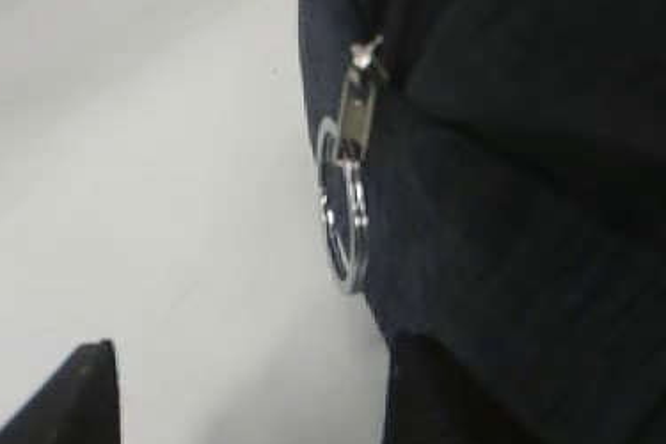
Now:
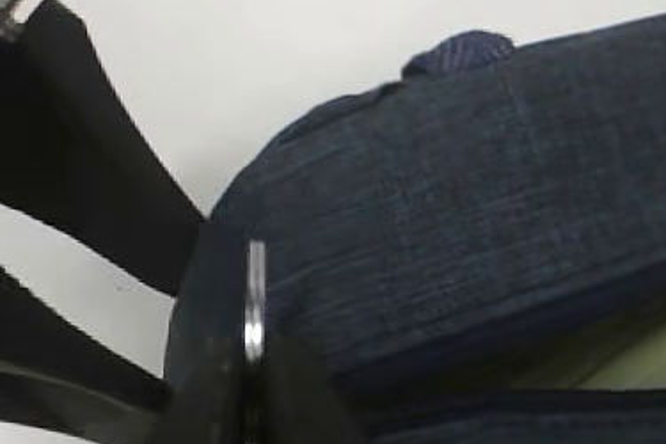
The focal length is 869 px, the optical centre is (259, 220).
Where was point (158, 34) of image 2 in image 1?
out of view
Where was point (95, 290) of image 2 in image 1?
out of view
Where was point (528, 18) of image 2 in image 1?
out of view
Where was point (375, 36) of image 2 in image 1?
out of view
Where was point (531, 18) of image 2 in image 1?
out of view
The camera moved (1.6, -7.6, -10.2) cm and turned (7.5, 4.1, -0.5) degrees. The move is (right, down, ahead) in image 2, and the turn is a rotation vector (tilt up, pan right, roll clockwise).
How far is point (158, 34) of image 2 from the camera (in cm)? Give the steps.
In image 1: out of view, so can't triangulate
Depth by eye ≈ 54.0 cm
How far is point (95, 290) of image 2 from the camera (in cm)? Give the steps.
In image 1: out of view, so can't triangulate
Depth by eye ≈ 41.5 cm
